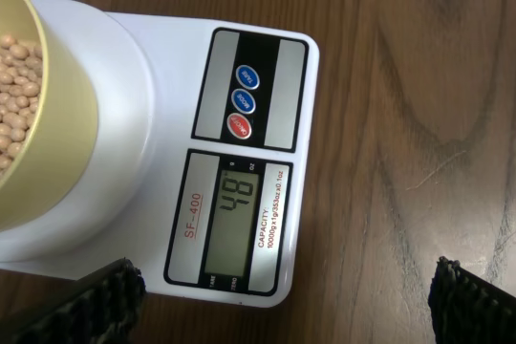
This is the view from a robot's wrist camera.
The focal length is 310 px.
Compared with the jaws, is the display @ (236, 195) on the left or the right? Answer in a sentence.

For the display, it's left.

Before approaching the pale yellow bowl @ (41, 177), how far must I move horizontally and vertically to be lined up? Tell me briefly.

91 mm to the left and 20 mm up, roughly.

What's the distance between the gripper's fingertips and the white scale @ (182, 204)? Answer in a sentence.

That's about 84 mm.

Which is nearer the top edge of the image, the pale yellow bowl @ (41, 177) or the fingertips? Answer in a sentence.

The pale yellow bowl @ (41, 177) is closer to the top edge than the fingertips.

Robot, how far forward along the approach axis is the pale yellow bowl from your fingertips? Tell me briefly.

About 31 mm.

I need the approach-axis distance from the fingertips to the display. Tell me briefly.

Roughly 68 mm.

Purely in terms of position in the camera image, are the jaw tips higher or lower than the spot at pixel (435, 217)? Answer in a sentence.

In the camera image, the jaw tips appear lower than the spot at pixel (435, 217).

